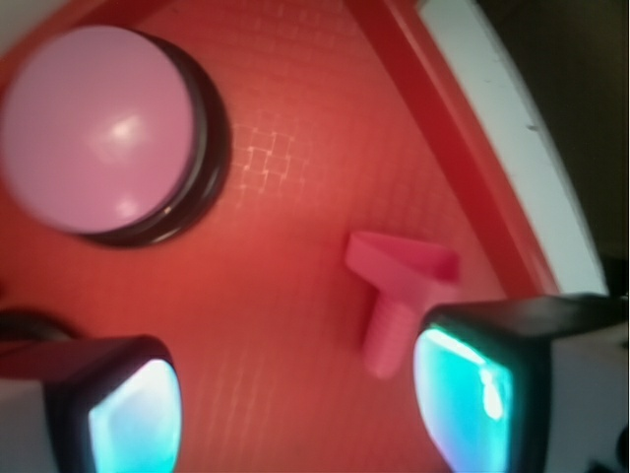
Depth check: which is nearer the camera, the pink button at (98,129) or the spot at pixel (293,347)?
The pink button at (98,129), I think.
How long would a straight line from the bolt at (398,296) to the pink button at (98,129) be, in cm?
I'd say 11.2 cm.
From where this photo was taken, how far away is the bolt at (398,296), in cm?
I'd estimate 10.8 cm.
